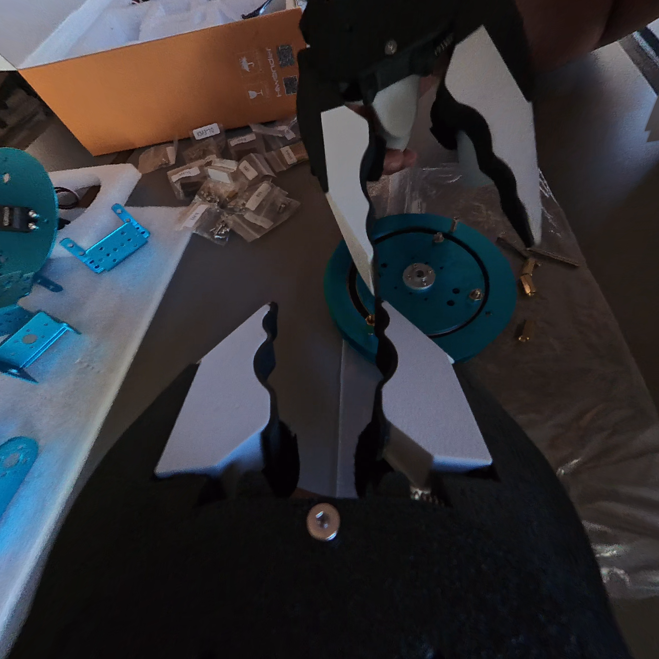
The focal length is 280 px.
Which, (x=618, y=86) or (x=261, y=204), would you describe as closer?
(x=261, y=204)

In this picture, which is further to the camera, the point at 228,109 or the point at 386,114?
the point at 228,109

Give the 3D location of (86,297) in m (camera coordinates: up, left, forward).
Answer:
(0.027, 0.204, 0.232)

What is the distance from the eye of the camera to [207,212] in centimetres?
25.8

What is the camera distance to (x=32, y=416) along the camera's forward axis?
187 mm

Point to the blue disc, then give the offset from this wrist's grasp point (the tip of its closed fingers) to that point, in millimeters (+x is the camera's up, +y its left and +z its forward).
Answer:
(446,285), offset (14, -74, 23)

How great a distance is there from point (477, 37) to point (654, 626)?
26.6 cm

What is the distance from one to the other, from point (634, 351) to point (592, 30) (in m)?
0.301

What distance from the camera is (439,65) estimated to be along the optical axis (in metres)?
0.145

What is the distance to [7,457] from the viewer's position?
159 millimetres

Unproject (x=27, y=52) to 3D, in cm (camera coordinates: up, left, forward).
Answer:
(30.5, 33.2, 30.4)

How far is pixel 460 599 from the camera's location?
41mm

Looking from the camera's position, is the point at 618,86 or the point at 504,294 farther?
the point at 618,86

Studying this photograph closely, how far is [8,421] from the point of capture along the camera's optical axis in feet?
0.613

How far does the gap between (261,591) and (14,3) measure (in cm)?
70.3

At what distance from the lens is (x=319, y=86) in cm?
14.5

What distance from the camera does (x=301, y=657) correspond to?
1.44 inches

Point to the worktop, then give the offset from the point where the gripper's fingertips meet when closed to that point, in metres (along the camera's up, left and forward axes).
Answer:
[249,285], offset (0.021, 0.065, 0.072)

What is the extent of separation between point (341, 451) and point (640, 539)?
0.474ft
